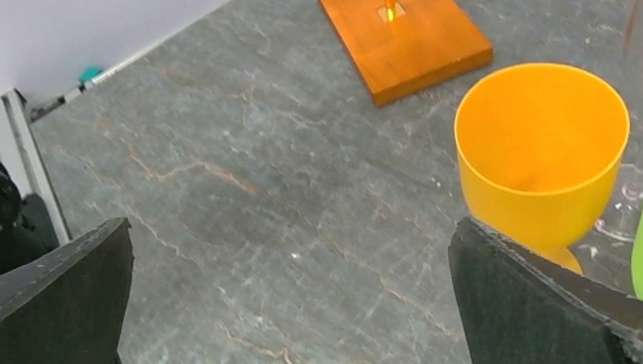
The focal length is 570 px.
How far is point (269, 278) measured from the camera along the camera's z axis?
45.9 cm

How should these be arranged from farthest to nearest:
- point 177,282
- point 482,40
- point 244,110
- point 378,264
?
1. point 244,110
2. point 482,40
3. point 177,282
4. point 378,264

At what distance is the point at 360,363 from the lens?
402 mm

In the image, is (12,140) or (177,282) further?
(12,140)

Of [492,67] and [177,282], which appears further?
[492,67]

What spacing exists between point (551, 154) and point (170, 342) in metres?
0.309

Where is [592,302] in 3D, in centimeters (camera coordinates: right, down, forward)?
(4.2, 1.9, 9.1)

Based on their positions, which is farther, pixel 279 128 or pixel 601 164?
pixel 279 128

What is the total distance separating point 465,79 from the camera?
53.7 cm

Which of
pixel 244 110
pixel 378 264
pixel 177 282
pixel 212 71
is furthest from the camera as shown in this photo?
pixel 212 71

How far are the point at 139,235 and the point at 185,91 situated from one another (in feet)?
0.613

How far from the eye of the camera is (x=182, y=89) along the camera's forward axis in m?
0.633

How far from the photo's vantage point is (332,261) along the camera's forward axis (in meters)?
0.455

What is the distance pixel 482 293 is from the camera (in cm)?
12.6

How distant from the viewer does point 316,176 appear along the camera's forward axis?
1.678 ft

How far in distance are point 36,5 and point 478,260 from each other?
69.9 centimetres

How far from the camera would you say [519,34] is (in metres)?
0.557

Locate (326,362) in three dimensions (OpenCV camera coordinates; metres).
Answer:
(0.003, 0.127, 0.407)

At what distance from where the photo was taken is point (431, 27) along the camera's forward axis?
565mm

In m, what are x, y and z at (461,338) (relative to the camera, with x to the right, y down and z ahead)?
(0.095, 0.106, 0.396)

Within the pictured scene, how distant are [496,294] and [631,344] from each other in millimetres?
45

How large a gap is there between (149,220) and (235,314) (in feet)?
0.455

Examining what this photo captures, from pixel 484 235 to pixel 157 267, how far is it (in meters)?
0.411
